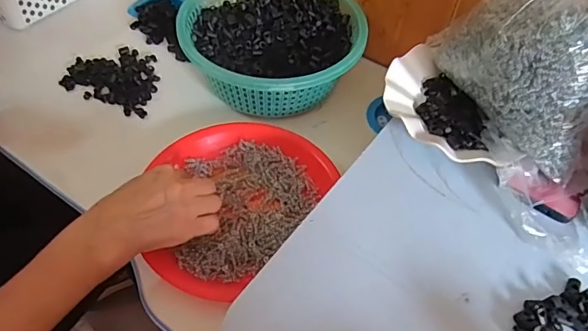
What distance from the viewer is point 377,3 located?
629mm

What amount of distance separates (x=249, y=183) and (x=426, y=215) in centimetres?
20.3

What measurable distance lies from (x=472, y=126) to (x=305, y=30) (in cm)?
26.1

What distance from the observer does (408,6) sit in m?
0.609

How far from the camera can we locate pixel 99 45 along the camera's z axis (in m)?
0.676

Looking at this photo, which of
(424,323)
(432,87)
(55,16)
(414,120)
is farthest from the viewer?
(55,16)

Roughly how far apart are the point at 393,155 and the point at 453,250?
121mm

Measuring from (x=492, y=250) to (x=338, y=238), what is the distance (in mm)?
149

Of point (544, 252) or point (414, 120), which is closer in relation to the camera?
point (544, 252)

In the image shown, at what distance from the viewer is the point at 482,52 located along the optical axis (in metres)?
0.451

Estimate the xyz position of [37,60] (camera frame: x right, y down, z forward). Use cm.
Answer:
(-36.2, -14.7, 64.5)

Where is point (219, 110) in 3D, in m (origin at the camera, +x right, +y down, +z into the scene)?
(-0.101, -0.073, 0.620)

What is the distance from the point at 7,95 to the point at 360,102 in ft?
1.540

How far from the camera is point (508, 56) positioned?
0.424m

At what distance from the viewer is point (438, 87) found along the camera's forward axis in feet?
1.819

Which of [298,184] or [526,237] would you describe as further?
[298,184]

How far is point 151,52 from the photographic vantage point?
67.5 centimetres

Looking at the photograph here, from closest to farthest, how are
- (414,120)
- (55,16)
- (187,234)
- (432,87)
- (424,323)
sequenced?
1. (424,323)
2. (187,234)
3. (414,120)
4. (432,87)
5. (55,16)

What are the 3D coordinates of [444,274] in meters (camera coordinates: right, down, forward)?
(0.136, 0.099, 0.408)

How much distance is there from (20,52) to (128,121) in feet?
0.709

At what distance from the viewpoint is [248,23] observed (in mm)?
626

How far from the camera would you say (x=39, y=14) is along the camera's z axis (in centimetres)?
70.1
